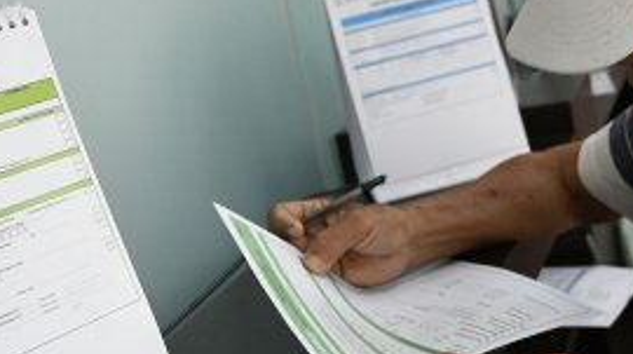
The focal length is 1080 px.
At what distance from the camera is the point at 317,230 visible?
1.18 metres

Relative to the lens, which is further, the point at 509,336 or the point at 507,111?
the point at 507,111

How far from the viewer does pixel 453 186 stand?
140 cm

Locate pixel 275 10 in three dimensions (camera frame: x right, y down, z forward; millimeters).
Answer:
(-61, -250, 1620)

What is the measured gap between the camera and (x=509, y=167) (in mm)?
1359

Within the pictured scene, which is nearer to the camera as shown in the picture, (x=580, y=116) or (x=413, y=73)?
(x=413, y=73)

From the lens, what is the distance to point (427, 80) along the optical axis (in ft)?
4.87

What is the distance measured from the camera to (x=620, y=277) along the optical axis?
1510 millimetres

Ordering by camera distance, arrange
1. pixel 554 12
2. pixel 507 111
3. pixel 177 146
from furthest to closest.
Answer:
pixel 507 111, pixel 177 146, pixel 554 12

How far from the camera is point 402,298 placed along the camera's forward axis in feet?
3.66

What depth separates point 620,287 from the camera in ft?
4.81

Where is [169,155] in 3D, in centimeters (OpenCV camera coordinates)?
(-17, -2, 125)

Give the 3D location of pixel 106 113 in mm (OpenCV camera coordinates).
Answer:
(-217, -66, 1133)

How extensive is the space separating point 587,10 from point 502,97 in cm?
65

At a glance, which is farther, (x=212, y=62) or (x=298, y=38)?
(x=298, y=38)

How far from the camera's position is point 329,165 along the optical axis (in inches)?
69.0

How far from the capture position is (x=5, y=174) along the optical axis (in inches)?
25.5

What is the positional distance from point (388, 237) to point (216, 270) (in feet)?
0.80

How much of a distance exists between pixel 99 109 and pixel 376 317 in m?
0.36

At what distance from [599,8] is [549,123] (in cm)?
87

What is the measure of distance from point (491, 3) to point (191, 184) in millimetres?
572

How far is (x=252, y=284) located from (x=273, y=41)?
53 cm

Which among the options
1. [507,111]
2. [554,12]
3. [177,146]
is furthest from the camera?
[507,111]
